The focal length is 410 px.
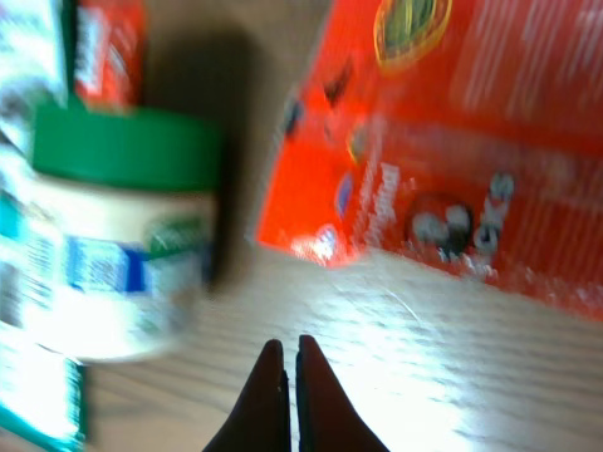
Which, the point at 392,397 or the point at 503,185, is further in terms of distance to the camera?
the point at 392,397

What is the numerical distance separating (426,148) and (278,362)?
0.280ft

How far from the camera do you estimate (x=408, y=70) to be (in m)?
0.132

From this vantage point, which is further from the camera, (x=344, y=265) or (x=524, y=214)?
(x=344, y=265)

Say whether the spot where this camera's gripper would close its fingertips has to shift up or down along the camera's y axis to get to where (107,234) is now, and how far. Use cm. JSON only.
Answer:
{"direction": "up", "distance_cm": 3.2}

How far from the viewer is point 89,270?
12.0cm

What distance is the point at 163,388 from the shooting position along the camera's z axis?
7.91 inches

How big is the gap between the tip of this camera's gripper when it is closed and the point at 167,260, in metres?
0.057

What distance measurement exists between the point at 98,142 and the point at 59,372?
0.513ft

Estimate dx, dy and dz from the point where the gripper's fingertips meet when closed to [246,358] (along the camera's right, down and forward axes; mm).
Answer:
(-19, 24, 84)

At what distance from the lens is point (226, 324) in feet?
0.593

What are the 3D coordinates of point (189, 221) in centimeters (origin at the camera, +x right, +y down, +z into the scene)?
(-3.8, -0.2, 13.7)

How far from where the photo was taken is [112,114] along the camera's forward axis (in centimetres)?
12.1

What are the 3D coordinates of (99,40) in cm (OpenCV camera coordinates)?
(-9.2, -8.4, 17.9)

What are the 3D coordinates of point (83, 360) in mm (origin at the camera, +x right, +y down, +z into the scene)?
(-122, 75, 221)

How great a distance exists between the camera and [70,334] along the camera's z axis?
123 millimetres

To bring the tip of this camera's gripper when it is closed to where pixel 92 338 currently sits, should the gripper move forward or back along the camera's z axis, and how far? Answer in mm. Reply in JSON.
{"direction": "forward", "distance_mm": 26}

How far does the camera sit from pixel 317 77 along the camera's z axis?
0.147 meters

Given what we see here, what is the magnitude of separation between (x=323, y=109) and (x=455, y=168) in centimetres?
4.9

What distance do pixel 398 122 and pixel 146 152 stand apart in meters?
0.082

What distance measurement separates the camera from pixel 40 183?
12.0cm

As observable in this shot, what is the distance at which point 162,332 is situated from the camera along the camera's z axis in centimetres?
12.6

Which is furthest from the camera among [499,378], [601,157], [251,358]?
[251,358]

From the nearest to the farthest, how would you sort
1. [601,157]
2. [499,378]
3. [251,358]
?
1. [601,157]
2. [499,378]
3. [251,358]

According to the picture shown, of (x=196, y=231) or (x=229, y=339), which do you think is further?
(x=229, y=339)

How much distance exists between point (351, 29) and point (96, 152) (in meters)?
0.093

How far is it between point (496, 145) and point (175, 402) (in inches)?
7.13
